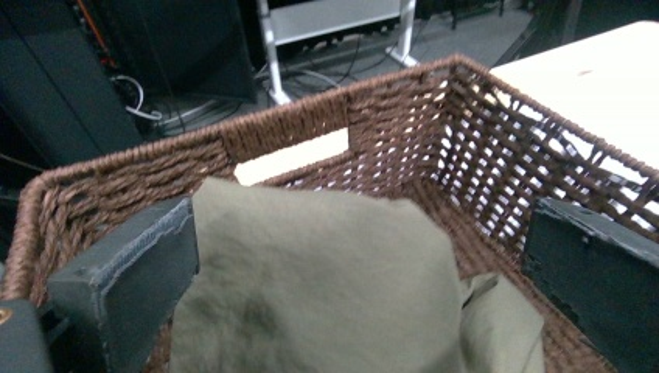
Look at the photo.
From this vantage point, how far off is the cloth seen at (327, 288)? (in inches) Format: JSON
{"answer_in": 3.9}
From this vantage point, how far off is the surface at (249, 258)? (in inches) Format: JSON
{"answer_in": 4.4}
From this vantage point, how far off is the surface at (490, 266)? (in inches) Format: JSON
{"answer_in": 9.6}
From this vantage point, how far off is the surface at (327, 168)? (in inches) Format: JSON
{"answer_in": 9.5}
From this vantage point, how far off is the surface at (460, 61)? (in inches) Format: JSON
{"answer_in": 8.8}
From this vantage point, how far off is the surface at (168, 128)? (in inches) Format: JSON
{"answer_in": 57.9}
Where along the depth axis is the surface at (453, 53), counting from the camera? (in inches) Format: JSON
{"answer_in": 75.9}
